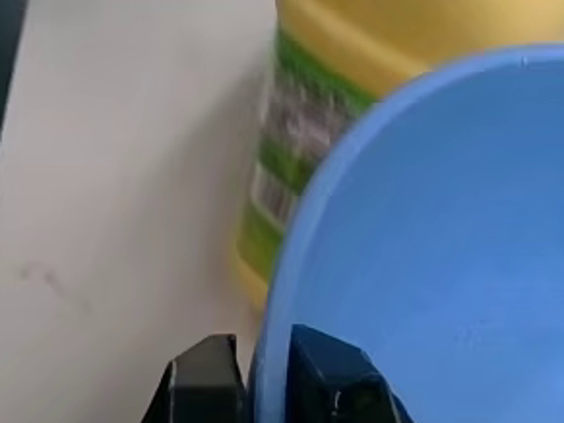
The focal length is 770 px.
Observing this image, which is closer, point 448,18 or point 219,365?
point 219,365

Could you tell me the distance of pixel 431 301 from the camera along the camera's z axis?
136mm

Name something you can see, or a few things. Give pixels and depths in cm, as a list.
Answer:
- bottle (450, 39): 15.7 cm

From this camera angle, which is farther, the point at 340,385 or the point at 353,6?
the point at 353,6

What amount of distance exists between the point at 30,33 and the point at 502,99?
0.295m

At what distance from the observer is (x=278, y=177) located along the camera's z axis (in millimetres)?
221

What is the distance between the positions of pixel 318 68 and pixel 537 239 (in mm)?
65

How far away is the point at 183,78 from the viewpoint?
0.357m

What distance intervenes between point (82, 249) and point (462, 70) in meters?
0.217

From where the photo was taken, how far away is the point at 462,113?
0.112 metres

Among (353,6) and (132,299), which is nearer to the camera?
(353,6)

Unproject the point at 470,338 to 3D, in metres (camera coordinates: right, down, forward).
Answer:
(0.034, 0.023, 0.139)

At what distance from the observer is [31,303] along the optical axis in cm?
27.9

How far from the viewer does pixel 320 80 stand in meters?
0.181

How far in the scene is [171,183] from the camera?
32.1cm

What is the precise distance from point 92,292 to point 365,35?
16.3 cm

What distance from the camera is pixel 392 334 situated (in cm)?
13.5

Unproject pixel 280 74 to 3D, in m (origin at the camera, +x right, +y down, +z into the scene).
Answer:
(-0.001, -0.034, 0.194)
